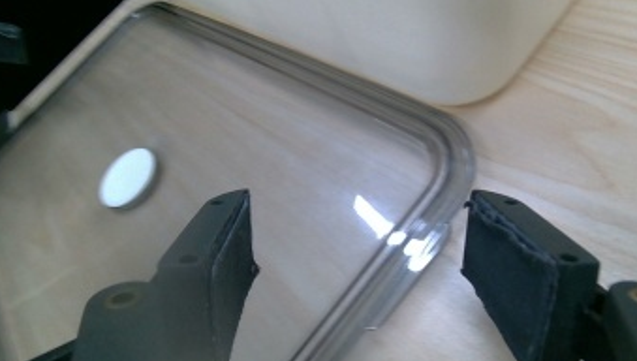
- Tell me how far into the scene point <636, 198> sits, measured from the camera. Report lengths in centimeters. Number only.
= 11.9
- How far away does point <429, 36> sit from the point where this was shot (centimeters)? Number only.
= 12.8
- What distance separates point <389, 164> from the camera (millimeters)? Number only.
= 159
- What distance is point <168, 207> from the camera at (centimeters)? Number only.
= 19.9
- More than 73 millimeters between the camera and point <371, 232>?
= Yes.
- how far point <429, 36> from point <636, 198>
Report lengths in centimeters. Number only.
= 7.9
